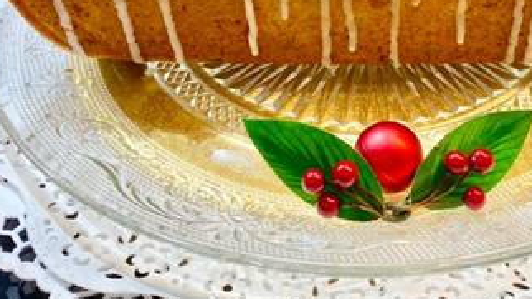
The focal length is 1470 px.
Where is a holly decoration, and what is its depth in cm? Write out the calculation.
Pixel: (394, 166)
Opposite edges: (271, 166), (519, 152)
Span in pixels = sqrt((519 - 271)**2 + (166 - 152)**2) = 248 px
True span ~ 9.3 cm
Depth = focal length * true span / span in pixels = 1470 * 9.3 / 248 = 55.1 cm
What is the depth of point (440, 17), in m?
0.600
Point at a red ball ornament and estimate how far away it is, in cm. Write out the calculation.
Pixel: (390, 152)
Opposite edges: (375, 124), (407, 187)
Span in pixels = sqrt((407 - 375)**2 + (187 - 124)**2) = 71 px
True span ~ 2.6 cm
Depth = focal length * true span / span in pixels = 1470 * 2.6 / 71 = 53.8 cm
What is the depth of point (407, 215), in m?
0.539
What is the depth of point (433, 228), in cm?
53.0
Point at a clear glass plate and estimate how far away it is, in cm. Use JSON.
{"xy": [270, 227], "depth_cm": 53.1}
